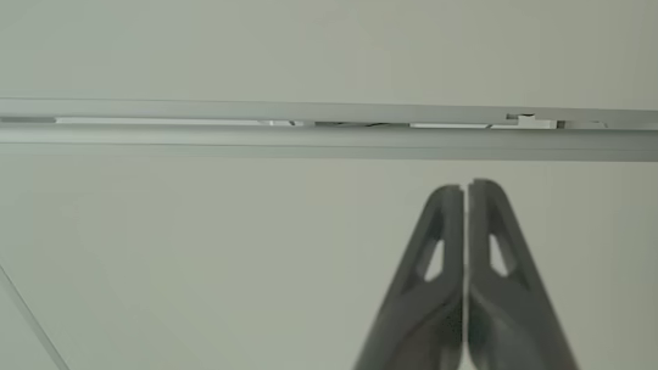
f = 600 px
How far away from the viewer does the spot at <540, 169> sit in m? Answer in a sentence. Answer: Looking through the camera, the spot at <540, 169> is about 0.719 meters away.
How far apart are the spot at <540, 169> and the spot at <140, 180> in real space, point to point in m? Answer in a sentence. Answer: The direct distance between the spot at <540, 169> and the spot at <140, 180> works out to 0.529 meters.
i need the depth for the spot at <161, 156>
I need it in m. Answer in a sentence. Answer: The camera is separated from the spot at <161, 156> by 0.834 meters.
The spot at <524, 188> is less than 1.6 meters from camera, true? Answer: Yes.
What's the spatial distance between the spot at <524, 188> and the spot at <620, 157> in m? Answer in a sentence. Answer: The real-world distance between the spot at <524, 188> and the spot at <620, 157> is approximately 0.126 meters.
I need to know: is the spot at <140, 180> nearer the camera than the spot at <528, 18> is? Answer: No.
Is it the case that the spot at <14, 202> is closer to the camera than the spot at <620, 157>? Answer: No.
